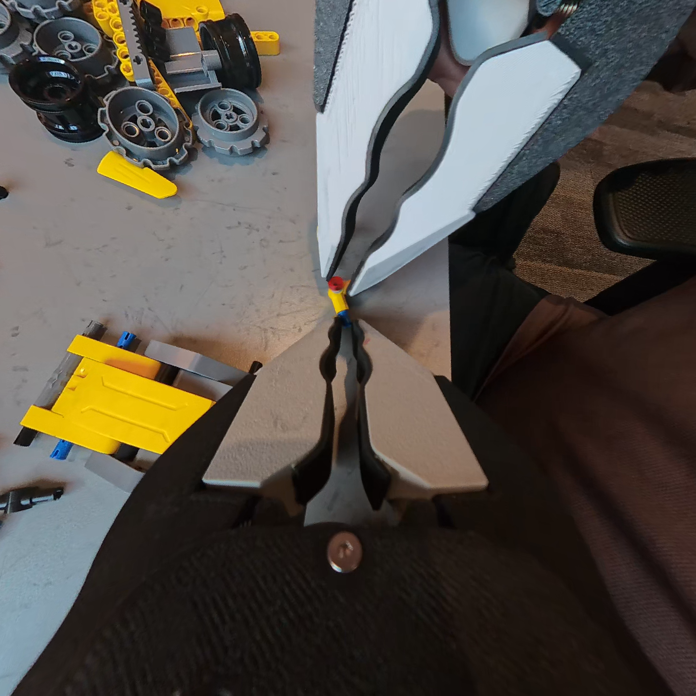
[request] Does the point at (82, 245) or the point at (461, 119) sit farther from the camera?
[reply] the point at (82, 245)
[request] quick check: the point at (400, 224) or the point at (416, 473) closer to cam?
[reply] the point at (416, 473)
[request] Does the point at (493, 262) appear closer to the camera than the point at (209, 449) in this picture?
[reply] no
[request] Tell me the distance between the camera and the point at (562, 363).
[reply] 20.7 cm
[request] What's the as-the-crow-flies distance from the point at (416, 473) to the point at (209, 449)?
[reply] 5.0 cm
